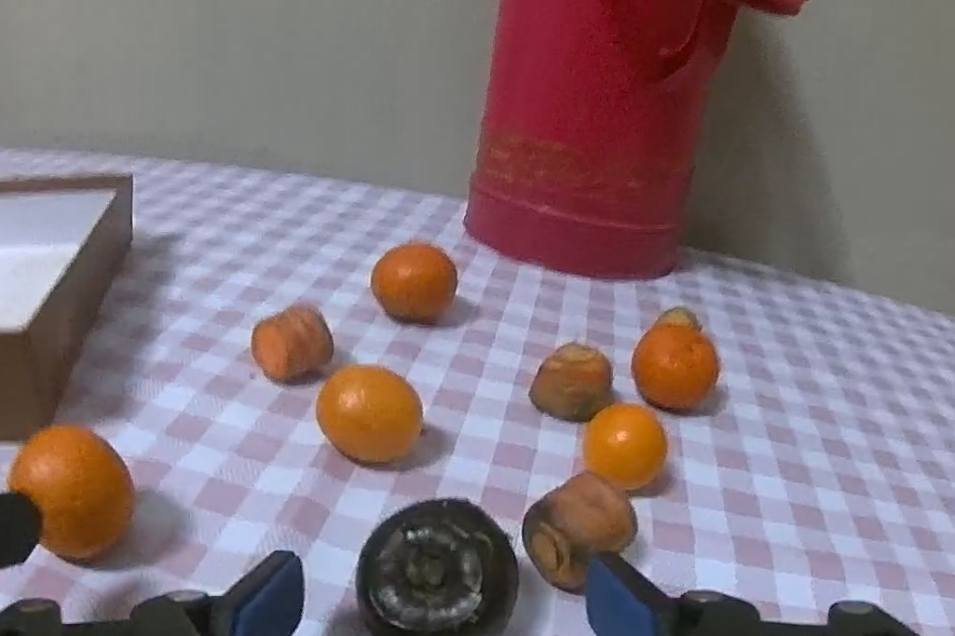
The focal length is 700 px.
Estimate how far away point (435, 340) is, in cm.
32.5
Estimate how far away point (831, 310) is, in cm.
44.6
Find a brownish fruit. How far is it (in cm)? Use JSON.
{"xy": [575, 380], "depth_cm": 27.2}
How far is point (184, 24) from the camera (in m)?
0.539
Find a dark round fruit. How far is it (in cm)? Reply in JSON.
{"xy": [435, 574], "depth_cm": 16.6}
